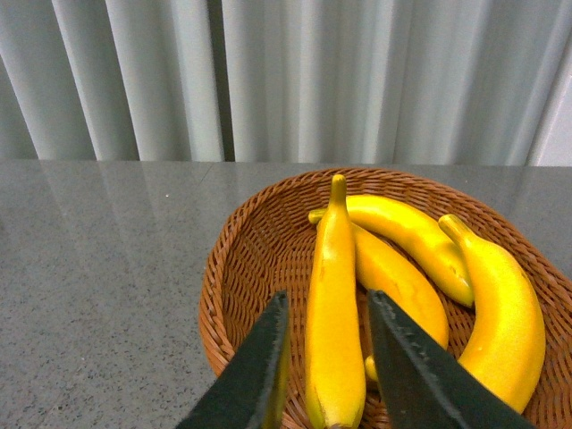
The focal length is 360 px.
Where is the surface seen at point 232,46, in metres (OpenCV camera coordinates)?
(-0.082, -0.263, 0.541)

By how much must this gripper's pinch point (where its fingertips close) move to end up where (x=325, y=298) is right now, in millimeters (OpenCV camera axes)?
(20, 33, 151)

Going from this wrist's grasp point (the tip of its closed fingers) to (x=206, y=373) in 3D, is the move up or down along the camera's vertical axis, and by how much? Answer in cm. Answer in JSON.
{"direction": "down", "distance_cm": 9.2}

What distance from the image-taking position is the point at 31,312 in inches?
12.47

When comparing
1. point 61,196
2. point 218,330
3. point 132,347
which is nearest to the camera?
point 218,330

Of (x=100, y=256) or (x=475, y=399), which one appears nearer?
(x=475, y=399)

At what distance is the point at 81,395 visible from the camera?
24.8 centimetres

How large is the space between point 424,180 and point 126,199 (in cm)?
39.9

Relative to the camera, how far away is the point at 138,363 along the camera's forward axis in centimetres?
27.0

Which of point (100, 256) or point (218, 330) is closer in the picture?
point (218, 330)

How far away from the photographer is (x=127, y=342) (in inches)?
11.30

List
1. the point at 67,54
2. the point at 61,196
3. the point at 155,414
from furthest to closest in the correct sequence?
the point at 67,54 > the point at 61,196 > the point at 155,414

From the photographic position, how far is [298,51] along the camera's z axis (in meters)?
0.552

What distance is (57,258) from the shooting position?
385mm

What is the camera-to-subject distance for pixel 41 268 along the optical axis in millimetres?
372

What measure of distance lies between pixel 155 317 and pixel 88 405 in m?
0.083

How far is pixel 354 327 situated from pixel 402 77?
0.474m

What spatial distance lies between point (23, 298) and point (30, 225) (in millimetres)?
154

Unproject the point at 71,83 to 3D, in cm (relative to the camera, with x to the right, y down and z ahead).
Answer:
(-37.4, -23.6, 61.5)

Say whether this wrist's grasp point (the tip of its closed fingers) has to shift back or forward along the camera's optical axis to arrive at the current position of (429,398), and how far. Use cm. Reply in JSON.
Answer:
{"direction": "back", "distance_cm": 3.2}

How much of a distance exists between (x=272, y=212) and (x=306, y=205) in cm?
5.0

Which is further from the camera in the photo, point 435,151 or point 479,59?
point 435,151

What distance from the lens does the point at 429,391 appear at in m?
0.068

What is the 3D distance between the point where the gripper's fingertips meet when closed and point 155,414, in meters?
0.198

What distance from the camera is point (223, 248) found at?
0.961 feet

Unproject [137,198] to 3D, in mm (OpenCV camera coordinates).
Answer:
(-215, -29, 510)

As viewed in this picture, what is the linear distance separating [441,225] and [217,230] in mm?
252
